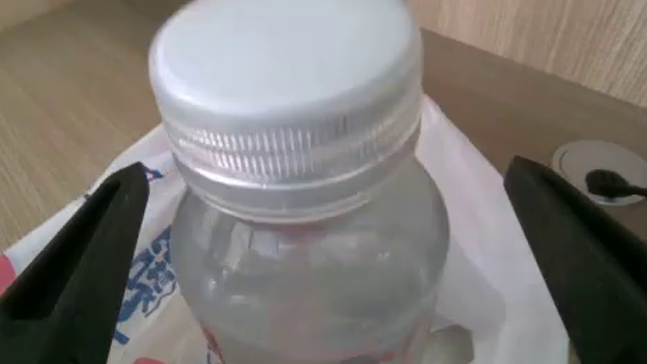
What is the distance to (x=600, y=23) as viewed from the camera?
0.334 m

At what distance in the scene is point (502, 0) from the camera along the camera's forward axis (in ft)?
1.237

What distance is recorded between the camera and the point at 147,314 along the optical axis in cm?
20.5

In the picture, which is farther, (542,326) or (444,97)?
(444,97)

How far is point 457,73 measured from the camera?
43.6 cm

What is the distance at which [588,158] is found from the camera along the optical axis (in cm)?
35.1

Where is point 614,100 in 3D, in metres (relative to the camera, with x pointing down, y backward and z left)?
(-0.060, -0.351, -0.212)

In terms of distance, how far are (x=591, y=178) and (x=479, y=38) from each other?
151mm

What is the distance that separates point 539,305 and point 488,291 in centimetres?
2.0

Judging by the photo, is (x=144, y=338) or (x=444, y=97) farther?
(x=444, y=97)

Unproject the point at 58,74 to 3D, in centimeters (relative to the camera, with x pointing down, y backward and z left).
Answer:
(-11.2, -45.7, 27.7)

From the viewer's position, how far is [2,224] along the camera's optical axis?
0.305m

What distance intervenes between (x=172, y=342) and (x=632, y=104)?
0.348m

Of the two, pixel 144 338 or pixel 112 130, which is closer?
pixel 144 338

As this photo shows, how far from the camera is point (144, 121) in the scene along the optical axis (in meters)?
0.392

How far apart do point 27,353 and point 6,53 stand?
0.565m

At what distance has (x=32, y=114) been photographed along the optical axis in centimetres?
40.5
